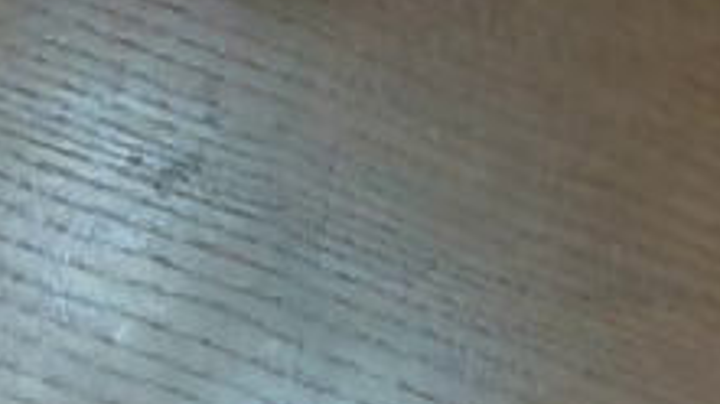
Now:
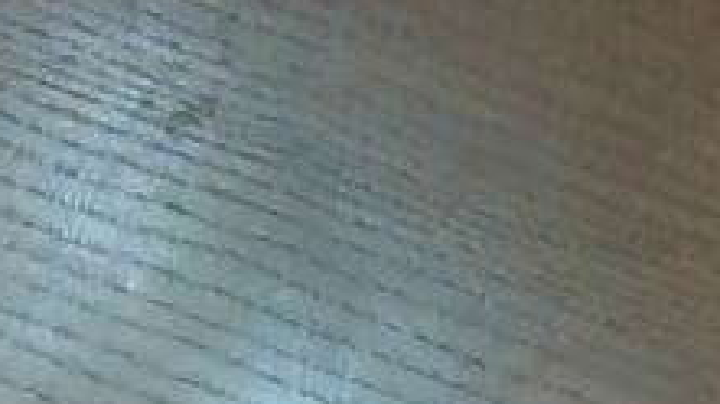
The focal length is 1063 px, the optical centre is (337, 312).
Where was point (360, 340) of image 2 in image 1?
[344, 390]
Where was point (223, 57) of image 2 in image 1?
[209, 116]
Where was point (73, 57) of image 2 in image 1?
[63, 116]
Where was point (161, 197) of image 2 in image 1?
[148, 251]
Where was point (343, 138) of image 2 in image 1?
[326, 194]
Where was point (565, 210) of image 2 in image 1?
[543, 262]
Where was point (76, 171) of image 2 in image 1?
[65, 226]
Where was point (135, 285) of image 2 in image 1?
[122, 336]
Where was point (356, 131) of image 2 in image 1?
[339, 188]
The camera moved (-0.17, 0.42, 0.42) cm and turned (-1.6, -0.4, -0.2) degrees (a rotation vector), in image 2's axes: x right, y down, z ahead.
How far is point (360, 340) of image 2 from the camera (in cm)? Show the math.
In image 1: (344, 390)
Lens distortion: small
Without the rotation = (344, 390) rotated by (1.6, 0.4, 0.2) degrees = (351, 360)
Disparity in y = 360 - 340 = 20 px
Pixels from centre = 360 - 312 = 48 px
Depth = (focal length * move down - pixels from centre * move ahead) / disparity = (1063 * 0.42 - 48 * 0.42) / 20 = (446.46 - 20.16) / 20 = 426.3 / 20 = 21.3 cm
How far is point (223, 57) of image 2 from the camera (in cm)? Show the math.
In image 1: (209, 116)
Lens distortion: small
Without the rotation = (209, 116) rotated by (1.6, 0.4, 0.2) degrees = (217, 85)
Disparity in y = 85 - 57 = 28 px
Pixels from centre = 85 - 312 = -227 px
Depth = (focal length * move down - pixels from centre * move ahead) / disparity = (1063 * 0.42 - (-227) * 0.42) / 28 = (446.46 - (-95.34)) / 28 = 541.8 / 28 = 19.3 cm
